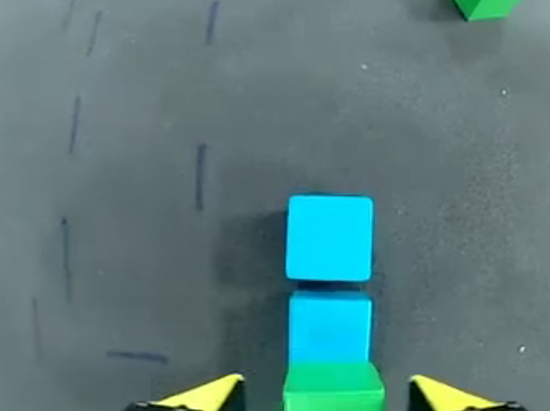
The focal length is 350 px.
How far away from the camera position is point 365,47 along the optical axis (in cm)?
16.0

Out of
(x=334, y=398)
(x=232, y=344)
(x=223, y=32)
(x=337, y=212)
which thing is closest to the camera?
(x=334, y=398)

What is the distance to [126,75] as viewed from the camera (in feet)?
0.577

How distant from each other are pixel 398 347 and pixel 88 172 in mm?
181

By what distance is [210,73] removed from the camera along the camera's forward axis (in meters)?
0.168

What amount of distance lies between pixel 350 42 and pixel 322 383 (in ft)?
0.510

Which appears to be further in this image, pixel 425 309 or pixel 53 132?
pixel 53 132

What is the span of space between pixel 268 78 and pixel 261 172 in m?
0.048

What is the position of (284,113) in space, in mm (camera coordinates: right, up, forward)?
(4, 44, 160)

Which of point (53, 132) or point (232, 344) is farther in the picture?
point (53, 132)

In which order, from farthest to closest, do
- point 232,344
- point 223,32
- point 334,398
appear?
point 223,32, point 232,344, point 334,398

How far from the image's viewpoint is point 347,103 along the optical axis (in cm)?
15.7

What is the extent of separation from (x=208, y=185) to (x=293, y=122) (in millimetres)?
48

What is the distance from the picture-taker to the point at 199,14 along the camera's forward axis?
0.175 meters

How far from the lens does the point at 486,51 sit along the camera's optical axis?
5.98 inches

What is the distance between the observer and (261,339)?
14.8 cm

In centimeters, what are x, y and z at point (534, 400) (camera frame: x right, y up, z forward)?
(13.6, -10.1, 12.4)

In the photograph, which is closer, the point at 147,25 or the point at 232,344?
the point at 232,344

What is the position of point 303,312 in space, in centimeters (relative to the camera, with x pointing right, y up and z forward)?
(1.0, -3.8, 11.9)

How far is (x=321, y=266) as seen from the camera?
120 millimetres

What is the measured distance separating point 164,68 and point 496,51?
0.593ft

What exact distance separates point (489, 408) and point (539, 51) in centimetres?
19.7

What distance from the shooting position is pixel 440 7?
0.521ft
